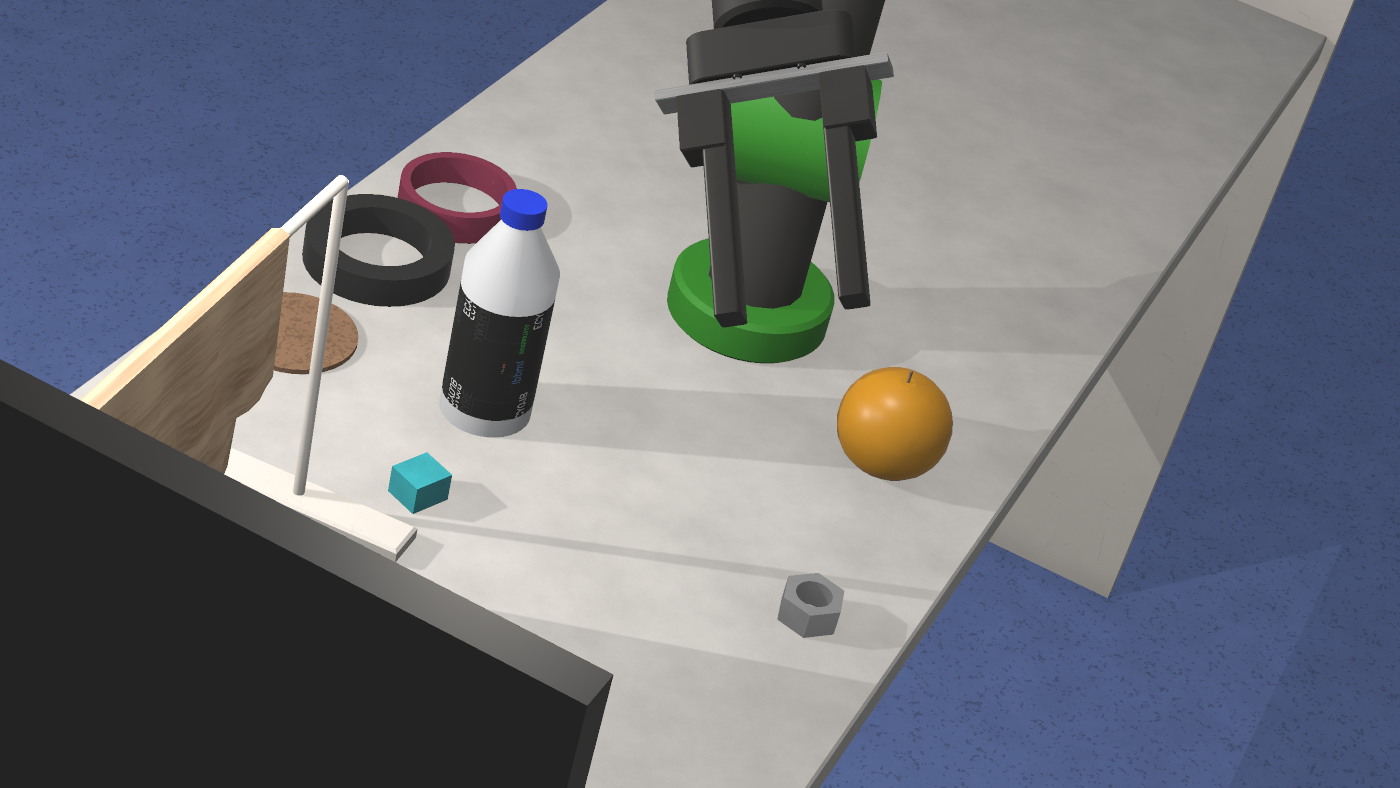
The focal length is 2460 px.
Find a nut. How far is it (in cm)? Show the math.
Position in the image: (807, 614)
Opposite edges: (782, 596), (839, 613)
Apparent span = √((839 − 782)² + (613 − 596)²) = 59 px
Physical span ≈ 3.9 cm
Distance = focal length × physical span / apparent span = 2460 × 3.9 / 59 = 162.6 cm
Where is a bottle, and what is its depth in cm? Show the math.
Position in the image: (501, 322)
Opposite edges: (457, 303), (549, 322)
Apparent span = √((549 − 457)² + (322 − 303)²) = 94 px
Physical span ≈ 6.3 cm
Distance = focal length × physical span / apparent span = 2460 × 6.3 / 94 = 164.9 cm
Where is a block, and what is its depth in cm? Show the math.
Position in the image: (419, 483)
Opposite edges: (392, 494), (448, 471)
Apparent span = √((448 − 392)² + (494 − 471)²) = 61 px
Physical span ≈ 4.0 cm
Distance = focal length × physical span / apparent span = 2460 × 4.0 / 61 = 161.3 cm
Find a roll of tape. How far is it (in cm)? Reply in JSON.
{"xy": [378, 277], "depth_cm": 179.5}
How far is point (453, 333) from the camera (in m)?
1.689
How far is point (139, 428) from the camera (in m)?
1.303
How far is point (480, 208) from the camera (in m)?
1.936
